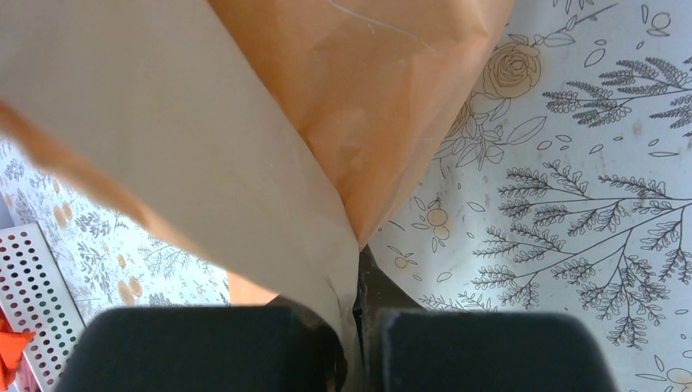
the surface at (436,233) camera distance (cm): 21.6
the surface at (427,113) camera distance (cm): 15.1
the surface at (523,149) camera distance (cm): 17.8
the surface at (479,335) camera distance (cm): 3.2
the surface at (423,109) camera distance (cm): 15.1
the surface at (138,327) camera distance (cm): 3.2
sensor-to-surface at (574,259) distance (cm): 17.9
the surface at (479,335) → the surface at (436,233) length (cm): 18.8
